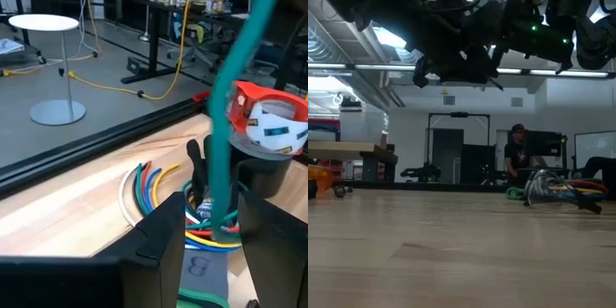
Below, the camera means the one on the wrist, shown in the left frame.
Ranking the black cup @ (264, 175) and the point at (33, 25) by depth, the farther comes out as the point at (33, 25).
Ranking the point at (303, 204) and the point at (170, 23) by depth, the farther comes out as the point at (170, 23).
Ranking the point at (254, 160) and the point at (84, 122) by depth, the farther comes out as the point at (84, 122).
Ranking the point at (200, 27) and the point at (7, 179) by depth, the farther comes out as the point at (200, 27).
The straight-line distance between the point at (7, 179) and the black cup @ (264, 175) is 33.5 centimeters.
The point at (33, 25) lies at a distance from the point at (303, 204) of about 189.1 centimeters.
